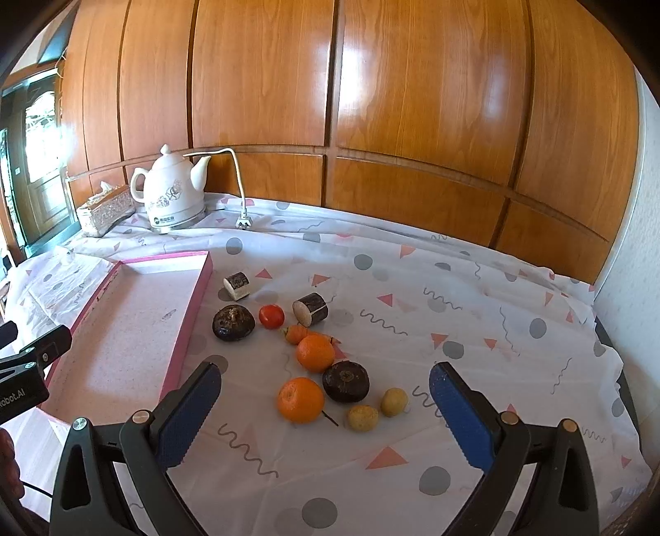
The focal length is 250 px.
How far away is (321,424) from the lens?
203 millimetres

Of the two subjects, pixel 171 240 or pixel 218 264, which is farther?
pixel 171 240

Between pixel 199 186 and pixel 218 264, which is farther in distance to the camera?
pixel 199 186

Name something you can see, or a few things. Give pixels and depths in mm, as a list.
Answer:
- small tomato (271, 316): 283 mm

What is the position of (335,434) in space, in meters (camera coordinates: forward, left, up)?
(0.196, -0.010, -0.128)

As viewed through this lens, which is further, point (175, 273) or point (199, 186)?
point (199, 186)

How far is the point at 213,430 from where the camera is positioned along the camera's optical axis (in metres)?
0.184

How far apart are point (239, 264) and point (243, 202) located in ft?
0.466

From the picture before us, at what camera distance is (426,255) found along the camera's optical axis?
39.7 cm

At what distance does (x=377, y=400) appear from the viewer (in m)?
0.228

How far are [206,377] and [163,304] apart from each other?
26.8cm

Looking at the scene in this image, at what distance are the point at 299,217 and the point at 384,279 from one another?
0.243m

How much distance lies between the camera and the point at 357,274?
1.289 feet

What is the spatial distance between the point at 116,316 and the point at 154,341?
0.097 meters

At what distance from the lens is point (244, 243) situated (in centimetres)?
41.2

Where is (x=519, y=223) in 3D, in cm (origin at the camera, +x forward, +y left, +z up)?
(41.0, -41.7, 13.7)

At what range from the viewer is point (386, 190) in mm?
475

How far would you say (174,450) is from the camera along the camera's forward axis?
0.059 meters
